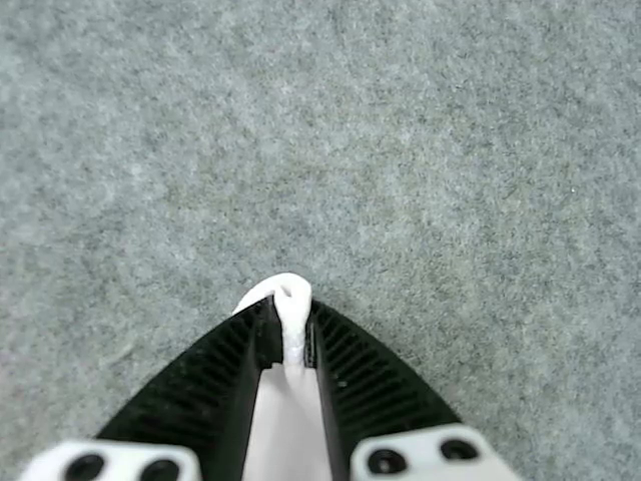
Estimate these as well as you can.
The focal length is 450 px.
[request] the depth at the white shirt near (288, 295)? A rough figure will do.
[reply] Around 0.14 meters.
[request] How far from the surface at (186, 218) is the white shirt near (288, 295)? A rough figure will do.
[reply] Around 0.04 meters.
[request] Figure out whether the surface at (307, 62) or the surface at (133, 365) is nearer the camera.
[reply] The surface at (133, 365).
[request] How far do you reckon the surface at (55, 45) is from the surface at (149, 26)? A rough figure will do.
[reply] Around 0.03 meters.
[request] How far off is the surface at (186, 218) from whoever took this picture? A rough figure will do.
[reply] Around 0.14 meters.
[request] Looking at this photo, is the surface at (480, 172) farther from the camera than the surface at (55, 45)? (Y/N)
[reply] Y.
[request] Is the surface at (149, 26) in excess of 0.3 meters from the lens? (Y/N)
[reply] N.
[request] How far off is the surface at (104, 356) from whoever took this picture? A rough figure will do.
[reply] Around 0.13 meters.
